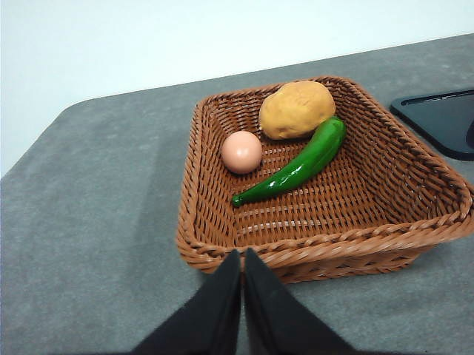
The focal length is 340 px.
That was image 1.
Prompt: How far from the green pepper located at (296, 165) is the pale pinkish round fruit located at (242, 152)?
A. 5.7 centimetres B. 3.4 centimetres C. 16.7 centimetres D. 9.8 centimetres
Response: A

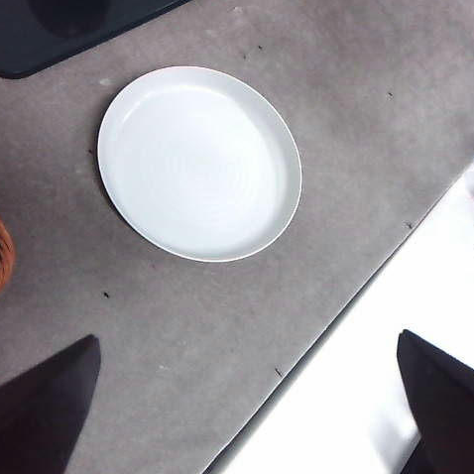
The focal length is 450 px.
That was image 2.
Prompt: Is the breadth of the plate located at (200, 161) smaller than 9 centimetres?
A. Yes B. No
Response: B

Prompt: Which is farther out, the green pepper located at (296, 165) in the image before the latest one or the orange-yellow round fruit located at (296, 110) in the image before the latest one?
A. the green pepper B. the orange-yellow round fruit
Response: B

